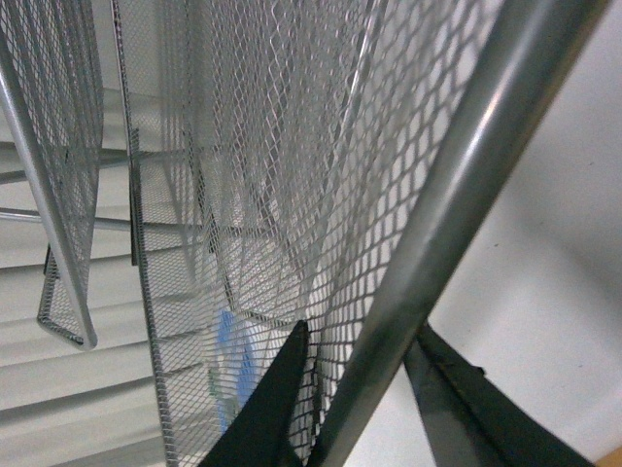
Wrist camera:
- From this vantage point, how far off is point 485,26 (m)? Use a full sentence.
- Point 485,26 sits 0.102 m from the camera.
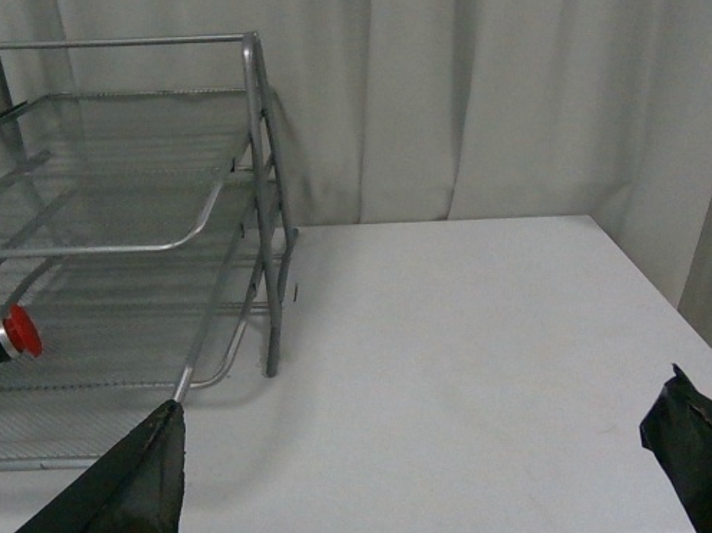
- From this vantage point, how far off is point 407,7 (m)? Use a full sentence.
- Point 407,7 sits 0.603 m from the camera.
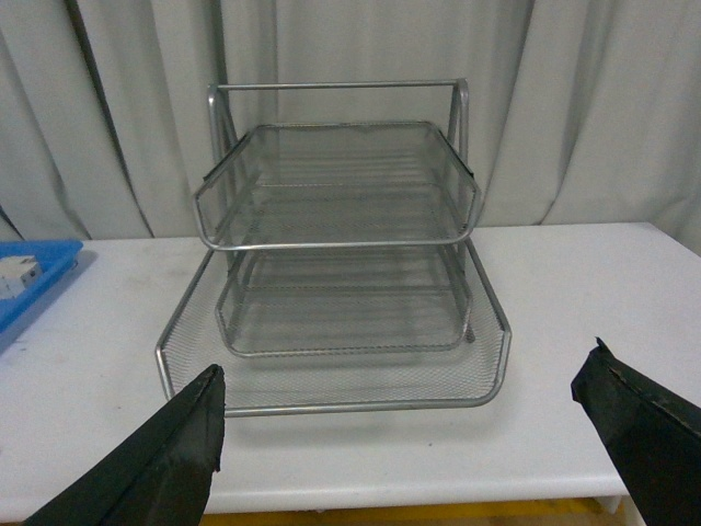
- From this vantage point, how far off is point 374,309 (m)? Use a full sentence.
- Point 374,309 sits 0.563 m from the camera.
